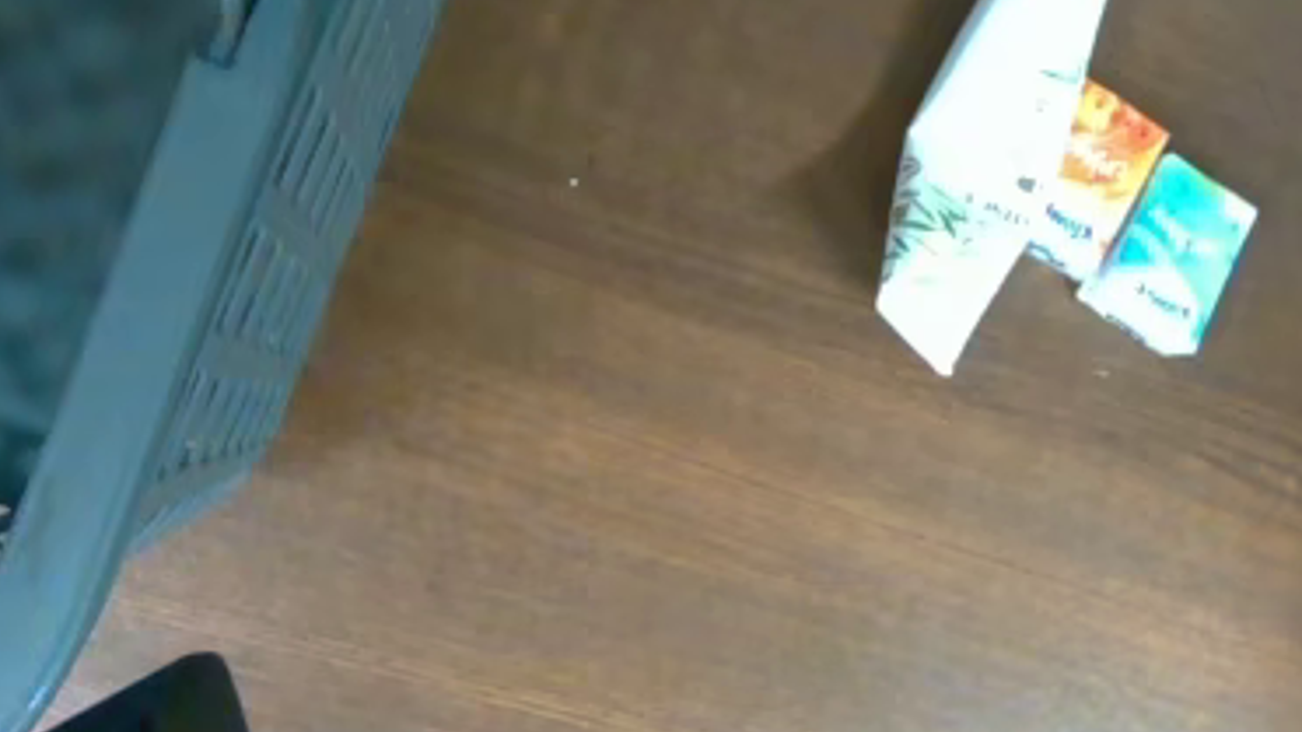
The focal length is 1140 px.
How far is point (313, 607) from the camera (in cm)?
42.8
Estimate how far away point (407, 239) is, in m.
0.45
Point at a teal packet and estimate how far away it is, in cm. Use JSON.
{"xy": [1156, 285], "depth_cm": 48.8}
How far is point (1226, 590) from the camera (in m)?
0.51
